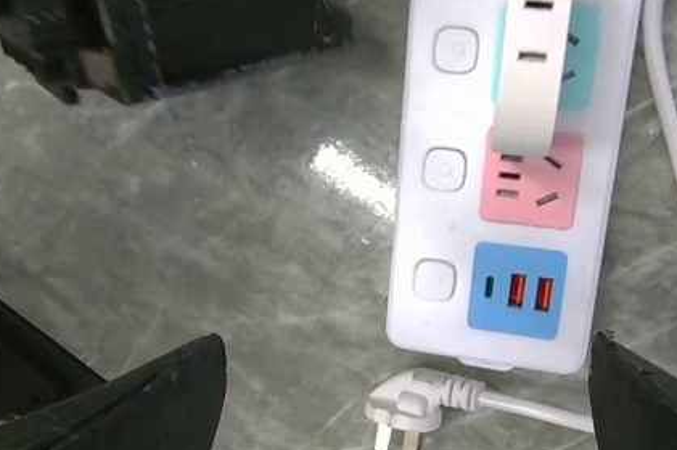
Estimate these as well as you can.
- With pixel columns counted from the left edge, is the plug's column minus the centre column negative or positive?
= positive
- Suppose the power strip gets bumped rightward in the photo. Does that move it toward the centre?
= no
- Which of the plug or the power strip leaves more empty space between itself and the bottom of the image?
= the plug
